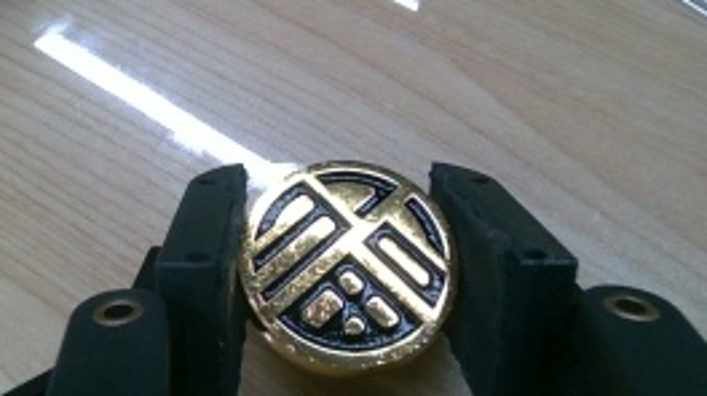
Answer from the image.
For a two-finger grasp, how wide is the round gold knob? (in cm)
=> 2.9 centimeters
